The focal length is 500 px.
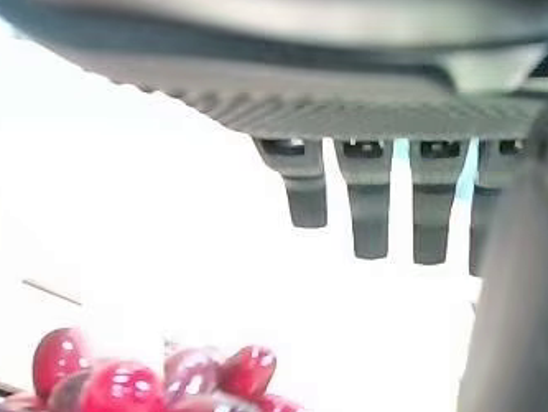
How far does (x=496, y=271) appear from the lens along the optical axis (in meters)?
0.069

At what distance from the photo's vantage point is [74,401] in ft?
0.435

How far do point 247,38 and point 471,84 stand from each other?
0.078 ft

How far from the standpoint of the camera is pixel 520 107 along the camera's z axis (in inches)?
2.33

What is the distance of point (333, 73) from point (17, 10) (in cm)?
3.0

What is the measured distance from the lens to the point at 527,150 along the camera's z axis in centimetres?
6.5

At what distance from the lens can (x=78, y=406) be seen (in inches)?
5.17

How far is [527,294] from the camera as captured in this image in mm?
58

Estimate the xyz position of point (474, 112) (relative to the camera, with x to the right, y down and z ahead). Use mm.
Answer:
(26, -12, 63)

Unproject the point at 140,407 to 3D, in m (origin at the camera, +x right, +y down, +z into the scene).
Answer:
(-0.034, 0.052, 0.133)

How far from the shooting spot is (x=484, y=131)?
7.2 centimetres

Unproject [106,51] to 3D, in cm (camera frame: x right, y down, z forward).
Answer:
(-1.6, -1.5, 6.0)

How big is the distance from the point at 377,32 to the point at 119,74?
0.030 meters

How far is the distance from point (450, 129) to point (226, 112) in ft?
0.104

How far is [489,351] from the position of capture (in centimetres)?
6.6

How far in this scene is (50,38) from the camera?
2.38 inches
